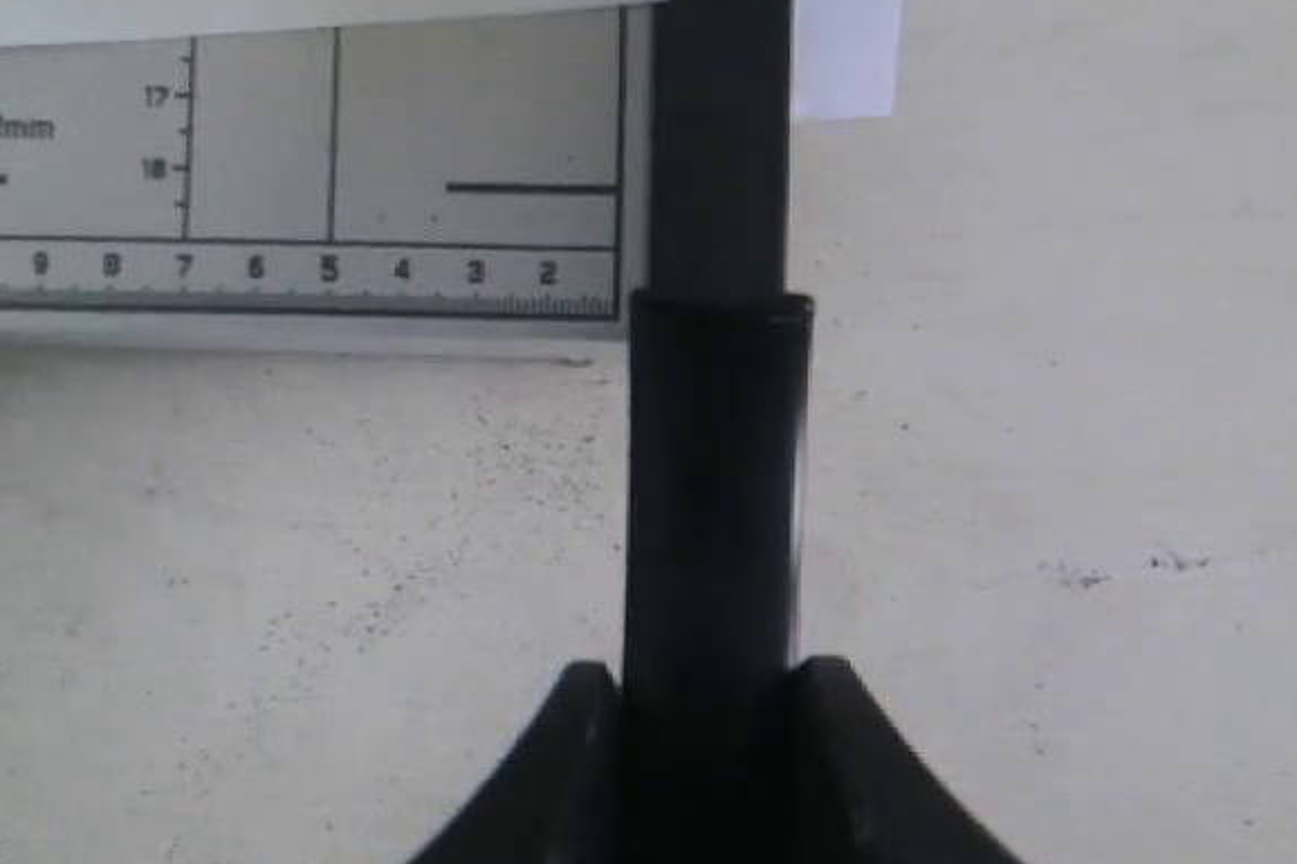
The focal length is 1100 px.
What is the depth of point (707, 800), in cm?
9.8
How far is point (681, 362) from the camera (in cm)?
10.9
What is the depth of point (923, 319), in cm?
18.5
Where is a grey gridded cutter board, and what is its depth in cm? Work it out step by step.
Position in the image: (393, 185)
Edge pixels: (311, 32), (331, 339)
Span in pixels = √((331 - 311)² + (339 - 32)²) = 308 px
Real span ≈ 4.2 cm
Depth = focal length × real span / span in pixels = 1100 × 4.2 / 308 = 15.0 cm
